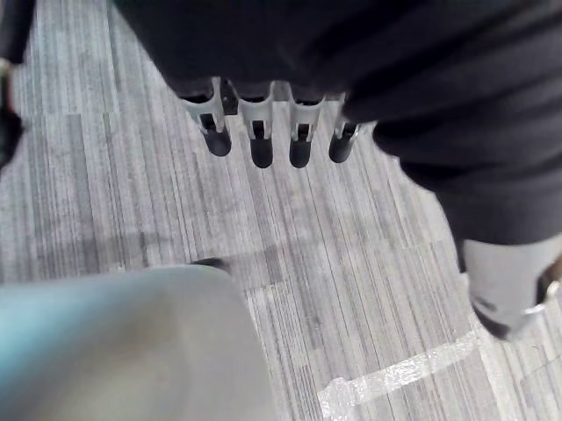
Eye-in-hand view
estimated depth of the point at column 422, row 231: 81.1 cm
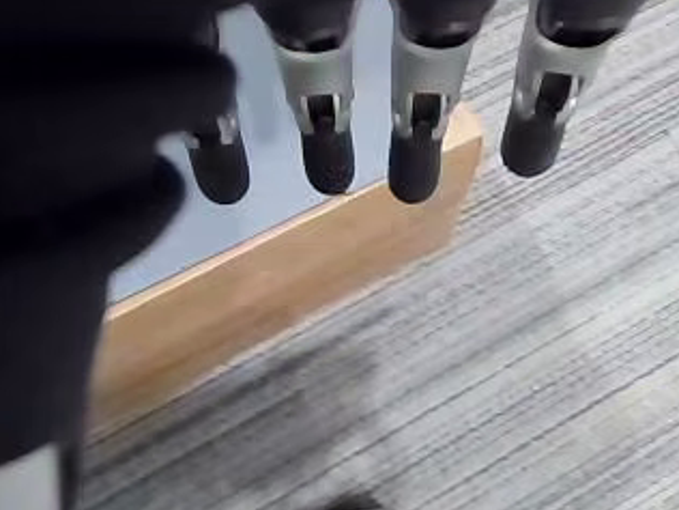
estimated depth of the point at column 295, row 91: 15.0 cm
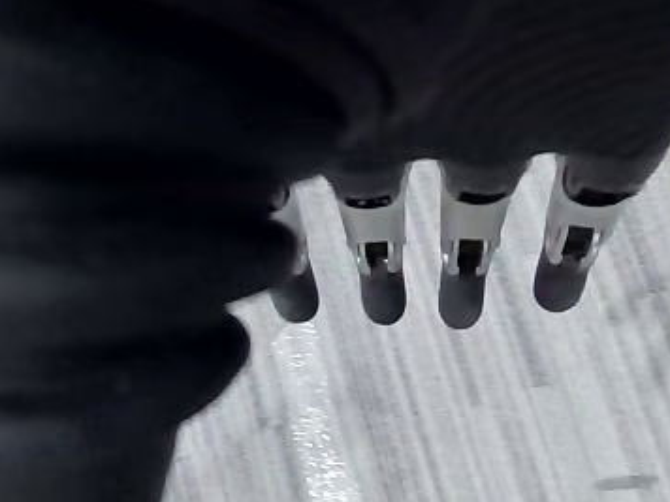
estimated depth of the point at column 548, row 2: 6.9 cm
